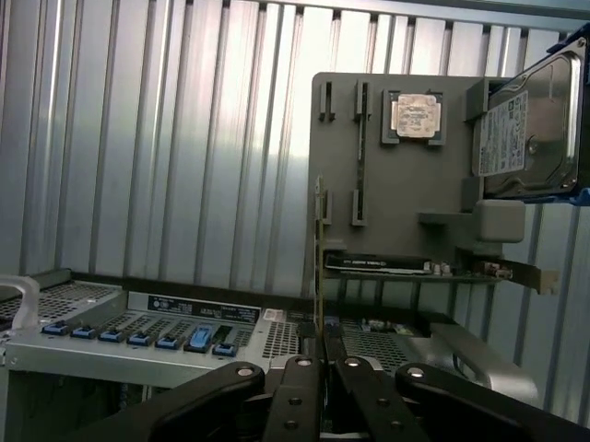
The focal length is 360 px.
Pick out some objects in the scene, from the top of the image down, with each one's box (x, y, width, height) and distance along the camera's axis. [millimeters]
- silver hard drive: [473, 39, 114, 159]; 276 mm
- gray plastic holder board: [305, 73, 175, 208]; 376 mm

